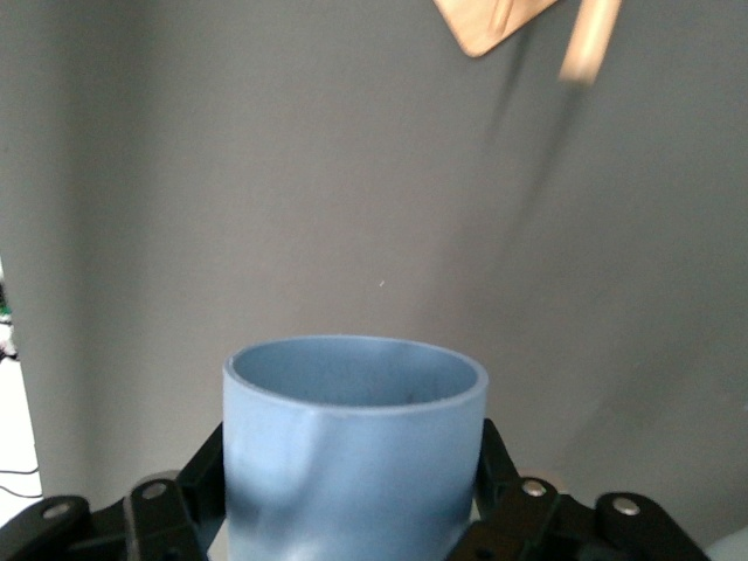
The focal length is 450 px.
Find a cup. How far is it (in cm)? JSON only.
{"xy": [352, 433], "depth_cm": 10.3}
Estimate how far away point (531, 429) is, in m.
0.67
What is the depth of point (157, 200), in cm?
53.9
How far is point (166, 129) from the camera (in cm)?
49.3
